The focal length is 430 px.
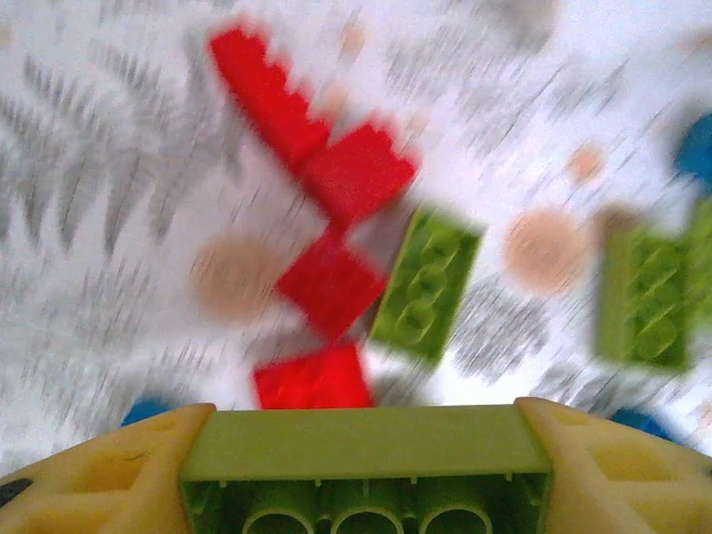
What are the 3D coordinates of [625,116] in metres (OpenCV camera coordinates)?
(0.142, -0.081, 0.228)

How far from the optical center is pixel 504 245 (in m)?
0.211

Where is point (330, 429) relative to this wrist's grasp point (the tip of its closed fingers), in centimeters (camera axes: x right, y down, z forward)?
(-0.7, -0.5, -1.5)

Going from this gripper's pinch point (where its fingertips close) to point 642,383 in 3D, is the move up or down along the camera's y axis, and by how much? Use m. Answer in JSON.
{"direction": "down", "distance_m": 0.022}

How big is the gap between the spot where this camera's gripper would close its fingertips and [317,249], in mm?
81

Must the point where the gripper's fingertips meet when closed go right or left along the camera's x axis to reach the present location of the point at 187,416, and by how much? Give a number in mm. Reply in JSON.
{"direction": "left", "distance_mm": 36}

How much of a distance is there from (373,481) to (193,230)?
15.5cm

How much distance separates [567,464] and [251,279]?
153mm

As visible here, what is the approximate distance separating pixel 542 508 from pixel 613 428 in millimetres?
19

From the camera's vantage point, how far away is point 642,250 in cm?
19.6

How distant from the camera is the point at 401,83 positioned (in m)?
0.218

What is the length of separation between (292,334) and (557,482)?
13.8 centimetres

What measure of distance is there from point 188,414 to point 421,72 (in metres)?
0.197

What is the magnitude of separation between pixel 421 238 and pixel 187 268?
0.105m

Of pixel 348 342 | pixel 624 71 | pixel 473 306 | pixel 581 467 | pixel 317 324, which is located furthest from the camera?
pixel 624 71

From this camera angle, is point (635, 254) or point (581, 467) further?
point (635, 254)

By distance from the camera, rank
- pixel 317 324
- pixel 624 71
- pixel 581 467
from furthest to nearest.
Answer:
pixel 624 71
pixel 317 324
pixel 581 467

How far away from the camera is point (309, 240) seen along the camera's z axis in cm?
20.1

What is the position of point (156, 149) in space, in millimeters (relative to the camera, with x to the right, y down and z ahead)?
(-95, -55, 200)

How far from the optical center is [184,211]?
197mm

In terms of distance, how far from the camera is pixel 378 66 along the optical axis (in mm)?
218

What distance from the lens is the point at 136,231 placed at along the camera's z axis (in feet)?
0.635

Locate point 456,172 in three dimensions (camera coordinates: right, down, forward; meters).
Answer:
(0.048, -0.047, 0.214)

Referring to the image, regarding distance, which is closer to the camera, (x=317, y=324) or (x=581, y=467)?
(x=581, y=467)

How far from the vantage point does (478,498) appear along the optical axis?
0.077 metres

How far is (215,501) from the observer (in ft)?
0.259
